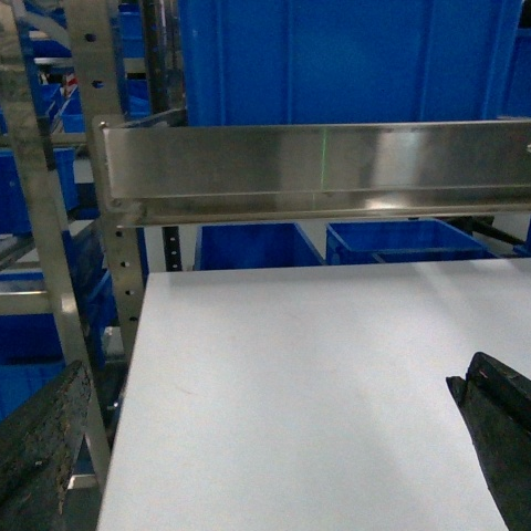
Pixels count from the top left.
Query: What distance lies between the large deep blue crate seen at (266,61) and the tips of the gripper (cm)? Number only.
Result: 40.0
